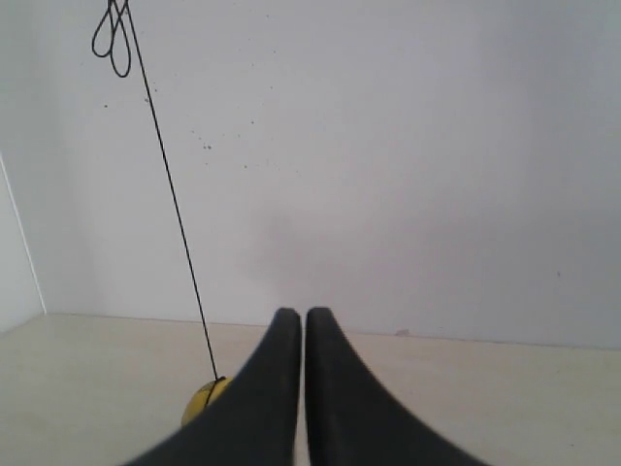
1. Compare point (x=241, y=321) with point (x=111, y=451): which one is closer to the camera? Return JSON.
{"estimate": "point (x=111, y=451)"}
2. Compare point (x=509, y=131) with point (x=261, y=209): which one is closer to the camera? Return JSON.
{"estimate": "point (x=509, y=131)"}
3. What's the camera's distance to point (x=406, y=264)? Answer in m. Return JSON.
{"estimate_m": 0.671}
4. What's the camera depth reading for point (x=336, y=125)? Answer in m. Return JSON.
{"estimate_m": 0.642}
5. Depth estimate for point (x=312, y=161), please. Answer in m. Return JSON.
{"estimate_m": 0.673}
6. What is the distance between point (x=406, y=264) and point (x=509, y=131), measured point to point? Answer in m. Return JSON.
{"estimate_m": 0.222}
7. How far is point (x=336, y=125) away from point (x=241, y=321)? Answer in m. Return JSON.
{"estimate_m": 0.394}
